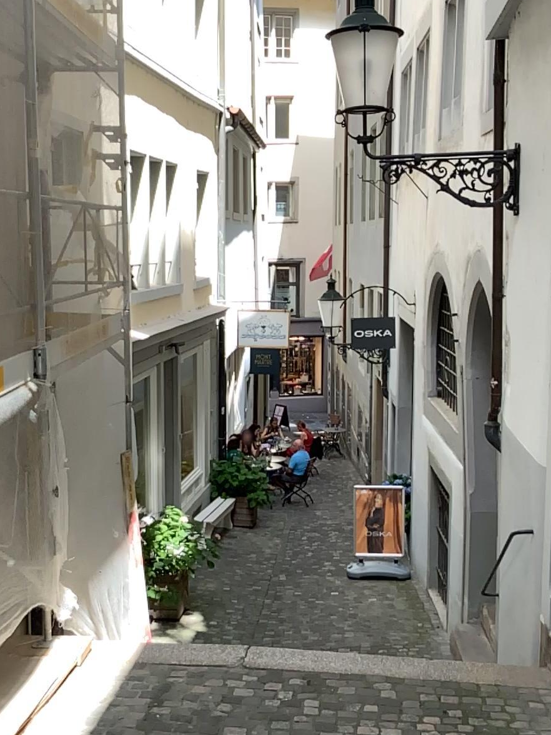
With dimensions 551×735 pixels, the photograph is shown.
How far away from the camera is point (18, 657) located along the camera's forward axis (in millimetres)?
4630

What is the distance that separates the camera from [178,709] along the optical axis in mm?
4640

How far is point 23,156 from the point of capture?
16.0 ft

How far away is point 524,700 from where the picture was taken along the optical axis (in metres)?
4.77

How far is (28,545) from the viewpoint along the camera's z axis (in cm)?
485

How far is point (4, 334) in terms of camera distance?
4713 millimetres
